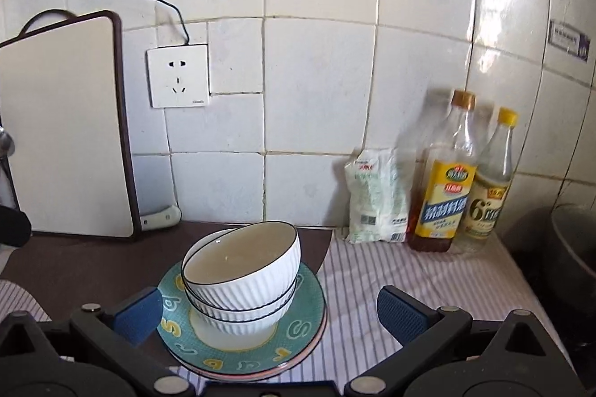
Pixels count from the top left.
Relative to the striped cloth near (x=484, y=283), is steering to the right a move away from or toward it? Toward
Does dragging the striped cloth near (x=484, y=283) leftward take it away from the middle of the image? No
